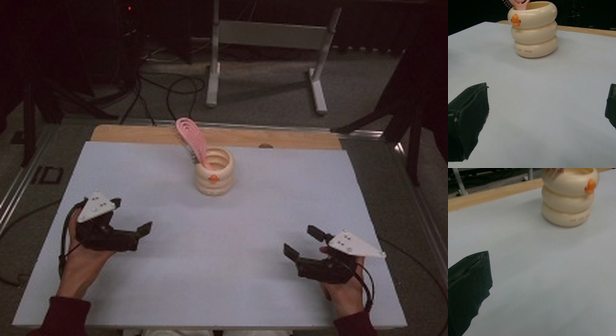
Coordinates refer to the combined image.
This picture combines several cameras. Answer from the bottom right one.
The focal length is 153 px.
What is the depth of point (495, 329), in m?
0.17
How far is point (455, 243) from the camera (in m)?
0.26
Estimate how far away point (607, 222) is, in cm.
32.7
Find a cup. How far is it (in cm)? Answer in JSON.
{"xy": [568, 197], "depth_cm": 25.9}
